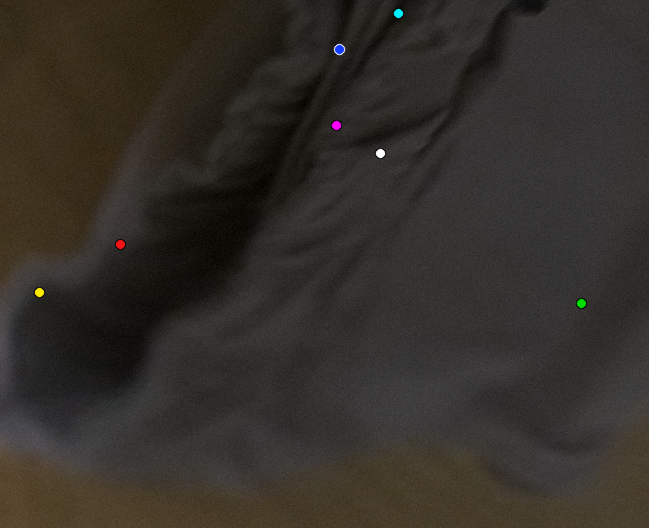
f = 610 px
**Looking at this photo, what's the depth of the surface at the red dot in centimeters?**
10.6 cm

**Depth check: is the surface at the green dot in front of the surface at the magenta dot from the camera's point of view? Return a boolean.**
false

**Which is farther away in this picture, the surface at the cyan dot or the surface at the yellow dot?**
the surface at the yellow dot

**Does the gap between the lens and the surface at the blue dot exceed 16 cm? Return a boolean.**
false

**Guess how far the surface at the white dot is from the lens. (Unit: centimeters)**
9.1 cm

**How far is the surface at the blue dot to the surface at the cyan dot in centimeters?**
1.0 cm

